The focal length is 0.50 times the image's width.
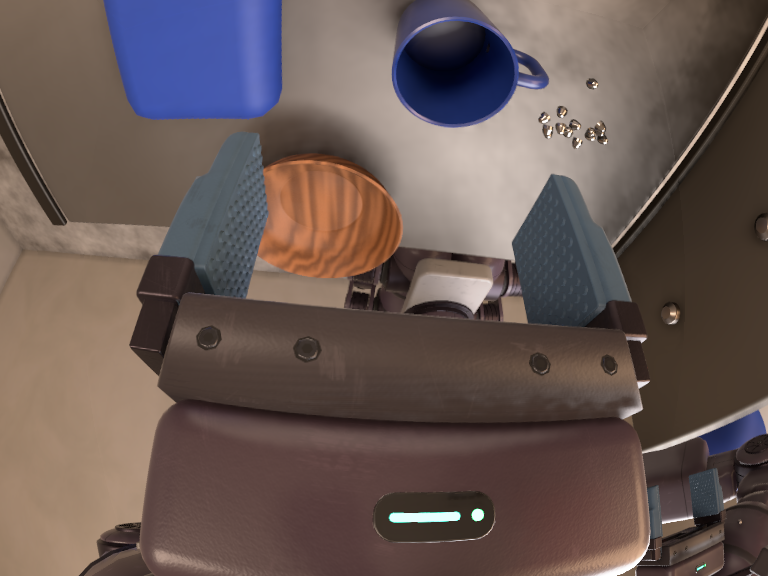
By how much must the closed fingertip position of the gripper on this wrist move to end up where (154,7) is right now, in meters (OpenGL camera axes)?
(-0.181, 0.180, -0.072)

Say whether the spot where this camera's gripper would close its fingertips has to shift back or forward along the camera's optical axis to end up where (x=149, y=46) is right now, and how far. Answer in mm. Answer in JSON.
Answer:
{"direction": "forward", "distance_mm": 99}

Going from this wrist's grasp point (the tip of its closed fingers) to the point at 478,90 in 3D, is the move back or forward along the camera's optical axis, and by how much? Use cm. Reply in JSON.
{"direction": "forward", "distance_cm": 14.8}

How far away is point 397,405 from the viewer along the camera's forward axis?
0.061 m

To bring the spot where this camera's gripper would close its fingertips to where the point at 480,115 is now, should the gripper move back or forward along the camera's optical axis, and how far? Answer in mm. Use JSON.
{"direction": "forward", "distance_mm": 133}

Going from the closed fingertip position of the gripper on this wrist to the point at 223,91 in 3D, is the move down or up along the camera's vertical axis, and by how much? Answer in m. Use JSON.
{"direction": "up", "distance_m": 0.131}

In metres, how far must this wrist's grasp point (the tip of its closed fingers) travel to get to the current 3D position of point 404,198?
0.340

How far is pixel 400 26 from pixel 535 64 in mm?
111

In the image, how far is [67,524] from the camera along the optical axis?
103.7 cm

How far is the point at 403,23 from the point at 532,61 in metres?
0.109

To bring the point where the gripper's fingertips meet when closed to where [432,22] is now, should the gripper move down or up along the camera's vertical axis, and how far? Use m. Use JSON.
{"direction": "up", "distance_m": 0.132}

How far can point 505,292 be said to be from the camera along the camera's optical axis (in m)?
0.997

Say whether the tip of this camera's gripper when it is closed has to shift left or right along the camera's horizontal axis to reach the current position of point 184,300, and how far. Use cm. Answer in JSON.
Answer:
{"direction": "left", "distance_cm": 4.4}

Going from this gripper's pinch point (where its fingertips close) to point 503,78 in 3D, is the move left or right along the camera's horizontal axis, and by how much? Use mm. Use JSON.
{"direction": "right", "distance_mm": 83}

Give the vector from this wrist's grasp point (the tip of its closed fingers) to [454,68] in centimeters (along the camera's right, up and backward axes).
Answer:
(5.8, 16.7, -17.9)

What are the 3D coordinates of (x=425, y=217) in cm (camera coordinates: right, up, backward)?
(5.3, 9.1, -48.5)

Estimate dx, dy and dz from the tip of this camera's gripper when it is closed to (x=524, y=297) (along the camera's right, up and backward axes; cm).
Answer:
(4.4, -3.6, -0.5)

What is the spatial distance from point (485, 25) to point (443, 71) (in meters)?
0.119

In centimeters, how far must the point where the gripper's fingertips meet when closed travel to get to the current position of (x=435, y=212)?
36.0

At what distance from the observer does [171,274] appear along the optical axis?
7.3cm
